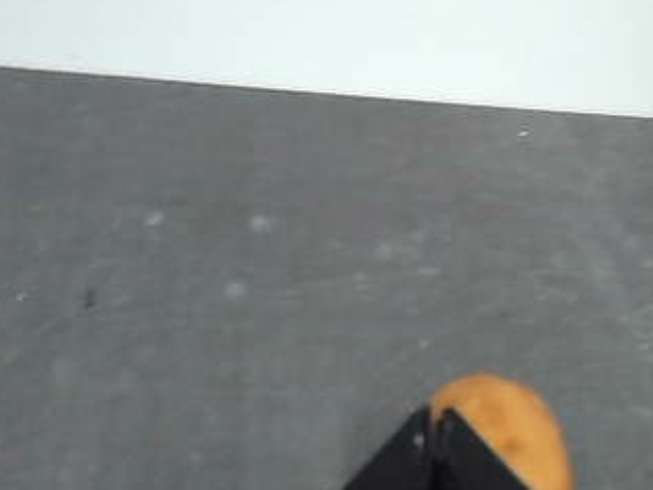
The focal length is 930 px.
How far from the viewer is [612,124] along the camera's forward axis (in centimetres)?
78.4

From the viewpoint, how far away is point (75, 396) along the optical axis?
1.517 ft

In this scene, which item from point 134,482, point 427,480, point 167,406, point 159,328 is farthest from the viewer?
point 159,328

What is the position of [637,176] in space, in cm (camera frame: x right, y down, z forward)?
(24.3, -5.4, 71.2)

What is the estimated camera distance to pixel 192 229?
58.7 cm

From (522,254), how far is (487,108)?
0.213 m

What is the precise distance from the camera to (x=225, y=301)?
0.533m

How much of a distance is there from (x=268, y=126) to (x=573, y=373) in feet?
1.019

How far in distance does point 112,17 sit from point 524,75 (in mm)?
324

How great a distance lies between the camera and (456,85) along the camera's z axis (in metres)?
0.765

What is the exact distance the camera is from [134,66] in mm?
734

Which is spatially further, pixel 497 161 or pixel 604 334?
pixel 497 161

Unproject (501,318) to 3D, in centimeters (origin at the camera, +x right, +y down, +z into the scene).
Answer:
(10.4, 4.3, 54.6)

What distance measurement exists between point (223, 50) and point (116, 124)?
0.106 meters

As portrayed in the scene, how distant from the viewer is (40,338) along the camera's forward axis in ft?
1.618

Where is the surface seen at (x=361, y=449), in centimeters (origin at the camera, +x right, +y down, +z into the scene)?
(1.7, 9.9, 45.0)

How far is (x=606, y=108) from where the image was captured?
789 mm

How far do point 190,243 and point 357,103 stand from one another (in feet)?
0.789

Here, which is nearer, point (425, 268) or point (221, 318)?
point (221, 318)

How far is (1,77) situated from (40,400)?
34.1 centimetres

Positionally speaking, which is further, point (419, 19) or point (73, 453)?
point (419, 19)

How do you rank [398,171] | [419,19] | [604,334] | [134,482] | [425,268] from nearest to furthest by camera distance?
1. [134,482]
2. [604,334]
3. [425,268]
4. [398,171]
5. [419,19]

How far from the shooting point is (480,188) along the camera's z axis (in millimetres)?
668
